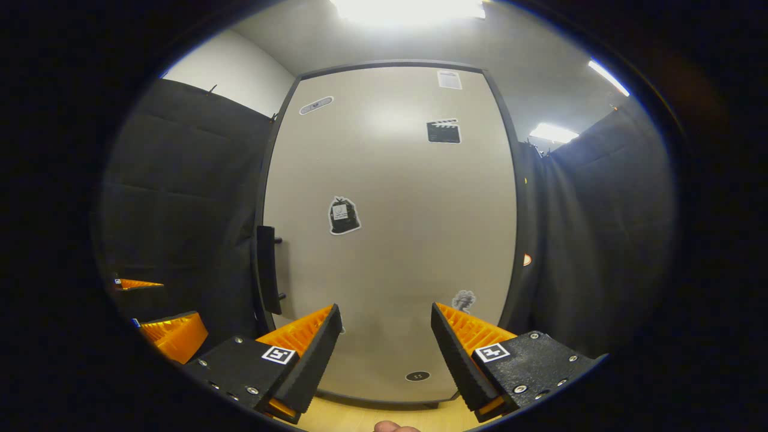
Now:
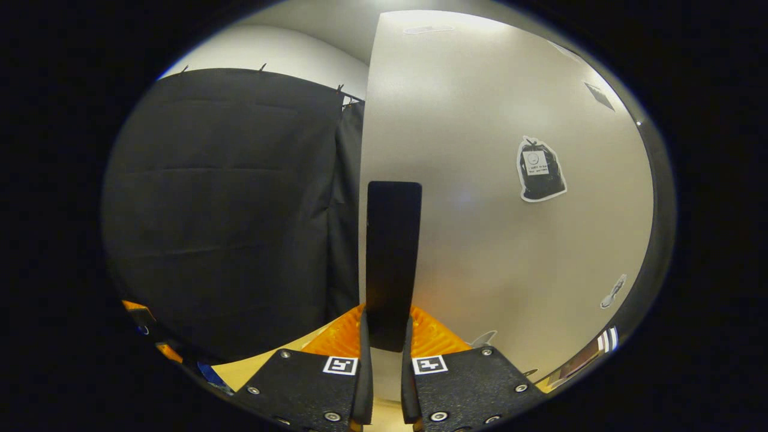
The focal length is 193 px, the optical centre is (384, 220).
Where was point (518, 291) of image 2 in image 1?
[344, 288]
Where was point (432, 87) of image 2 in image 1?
[292, 155]
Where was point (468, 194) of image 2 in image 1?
[301, 227]
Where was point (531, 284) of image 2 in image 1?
[352, 283]
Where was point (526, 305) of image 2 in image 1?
[355, 299]
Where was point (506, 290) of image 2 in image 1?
[334, 287]
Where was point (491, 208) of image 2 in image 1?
[313, 235]
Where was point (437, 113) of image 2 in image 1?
[290, 175]
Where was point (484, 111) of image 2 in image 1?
[317, 172]
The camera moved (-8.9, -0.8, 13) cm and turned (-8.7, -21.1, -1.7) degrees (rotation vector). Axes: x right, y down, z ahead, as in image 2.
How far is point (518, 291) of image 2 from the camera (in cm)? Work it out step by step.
Same point in image 1: (344, 288)
Lens distortion: too large to triangulate
Depth by eye: about 13.8 cm
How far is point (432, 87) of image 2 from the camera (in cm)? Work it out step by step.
Same point in image 1: (292, 155)
Lens distortion: too large to triangulate
Depth by eye: about 14.6 cm
